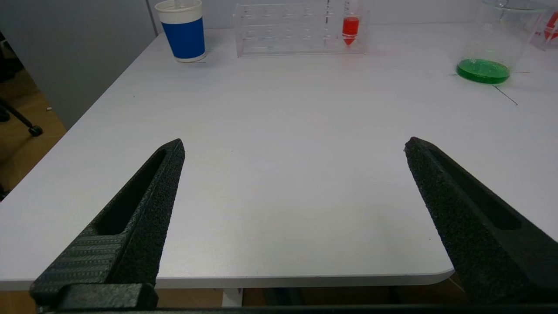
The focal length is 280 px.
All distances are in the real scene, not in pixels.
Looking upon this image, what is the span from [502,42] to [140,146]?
518mm

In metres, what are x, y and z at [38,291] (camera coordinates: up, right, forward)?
(-0.030, -0.052, 0.061)

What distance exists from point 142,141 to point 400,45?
19.91 inches

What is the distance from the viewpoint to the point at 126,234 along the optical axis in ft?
0.244

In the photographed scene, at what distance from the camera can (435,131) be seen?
34.3cm

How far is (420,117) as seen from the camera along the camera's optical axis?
0.369 m

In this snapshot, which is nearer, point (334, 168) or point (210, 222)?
point (210, 222)

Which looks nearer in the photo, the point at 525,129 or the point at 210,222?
the point at 210,222

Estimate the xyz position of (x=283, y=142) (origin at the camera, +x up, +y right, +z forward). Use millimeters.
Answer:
(15, 8, 339)

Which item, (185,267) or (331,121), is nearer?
(185,267)

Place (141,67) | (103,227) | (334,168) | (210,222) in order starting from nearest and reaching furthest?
1. (103,227)
2. (210,222)
3. (334,168)
4. (141,67)

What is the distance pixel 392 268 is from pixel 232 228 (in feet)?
0.450

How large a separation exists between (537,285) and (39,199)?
37.2 cm

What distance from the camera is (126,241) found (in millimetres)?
73

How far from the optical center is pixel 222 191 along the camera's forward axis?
0.937 feet

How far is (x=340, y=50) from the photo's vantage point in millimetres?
539

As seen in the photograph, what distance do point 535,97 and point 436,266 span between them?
34.5 cm

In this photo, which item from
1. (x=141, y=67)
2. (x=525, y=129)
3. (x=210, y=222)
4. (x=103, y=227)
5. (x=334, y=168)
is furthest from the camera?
(x=141, y=67)

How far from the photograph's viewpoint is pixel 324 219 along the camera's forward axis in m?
0.256

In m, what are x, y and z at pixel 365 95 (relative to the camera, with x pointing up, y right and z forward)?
(0.088, 0.133, 0.416)

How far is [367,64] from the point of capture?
497 millimetres

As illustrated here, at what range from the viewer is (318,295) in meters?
0.241
